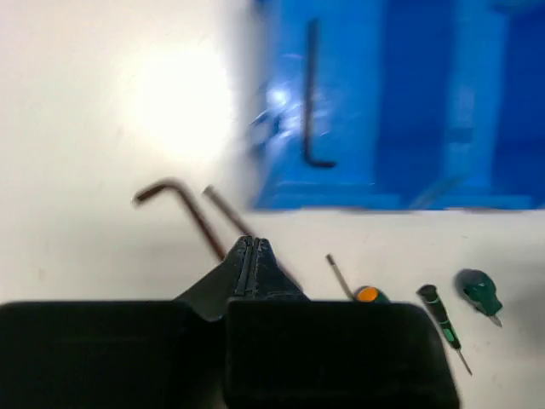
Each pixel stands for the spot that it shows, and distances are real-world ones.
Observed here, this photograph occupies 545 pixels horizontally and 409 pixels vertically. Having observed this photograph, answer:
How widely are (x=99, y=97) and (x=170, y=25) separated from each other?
93 mm

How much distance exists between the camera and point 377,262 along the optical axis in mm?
379

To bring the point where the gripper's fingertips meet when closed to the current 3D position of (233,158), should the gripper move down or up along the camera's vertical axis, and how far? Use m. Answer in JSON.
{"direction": "up", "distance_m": 0.066}

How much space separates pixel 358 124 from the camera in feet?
1.142

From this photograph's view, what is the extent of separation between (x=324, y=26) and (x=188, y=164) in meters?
0.191

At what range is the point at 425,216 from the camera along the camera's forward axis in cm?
38.3

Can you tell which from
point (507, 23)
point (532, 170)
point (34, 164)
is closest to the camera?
point (34, 164)

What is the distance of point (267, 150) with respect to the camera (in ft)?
1.087

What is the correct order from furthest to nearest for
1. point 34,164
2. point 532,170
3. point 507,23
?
point 507,23 > point 532,170 > point 34,164

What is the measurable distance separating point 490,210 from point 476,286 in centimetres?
9.4

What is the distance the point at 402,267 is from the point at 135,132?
1.056 ft

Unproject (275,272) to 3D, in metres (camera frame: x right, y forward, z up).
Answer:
(0.003, 0.102, -0.020)

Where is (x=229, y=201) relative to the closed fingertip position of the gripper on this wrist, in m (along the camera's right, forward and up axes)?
(-0.031, 0.188, 0.023)

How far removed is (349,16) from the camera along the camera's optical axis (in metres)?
0.332

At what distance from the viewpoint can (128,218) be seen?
32.1 cm

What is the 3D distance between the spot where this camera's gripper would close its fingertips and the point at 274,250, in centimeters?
20.7

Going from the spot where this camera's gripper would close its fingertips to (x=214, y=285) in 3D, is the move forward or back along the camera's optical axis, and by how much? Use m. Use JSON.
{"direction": "back", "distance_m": 0.059}

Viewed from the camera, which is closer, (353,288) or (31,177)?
(31,177)

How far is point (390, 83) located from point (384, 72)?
0.062 ft

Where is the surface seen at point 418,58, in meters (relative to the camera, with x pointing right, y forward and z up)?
(0.132, 0.287, 0.129)

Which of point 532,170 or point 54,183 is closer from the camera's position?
point 54,183

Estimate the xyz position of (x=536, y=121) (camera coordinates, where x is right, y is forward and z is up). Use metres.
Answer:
(0.277, 0.339, 0.088)

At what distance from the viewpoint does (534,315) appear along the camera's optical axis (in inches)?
17.08

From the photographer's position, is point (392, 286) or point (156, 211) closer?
point (156, 211)

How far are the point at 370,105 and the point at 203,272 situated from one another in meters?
0.244

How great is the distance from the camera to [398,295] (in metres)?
0.390

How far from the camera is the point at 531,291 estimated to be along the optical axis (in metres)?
0.428
